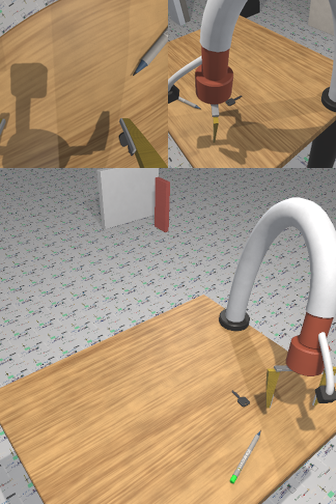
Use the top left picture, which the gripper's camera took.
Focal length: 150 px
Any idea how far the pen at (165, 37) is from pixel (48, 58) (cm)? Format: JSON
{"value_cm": 13.1}
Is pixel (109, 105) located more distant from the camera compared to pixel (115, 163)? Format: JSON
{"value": false}
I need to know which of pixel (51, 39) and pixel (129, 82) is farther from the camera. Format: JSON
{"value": "pixel (129, 82)"}
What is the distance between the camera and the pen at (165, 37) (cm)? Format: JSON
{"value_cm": 14.5}
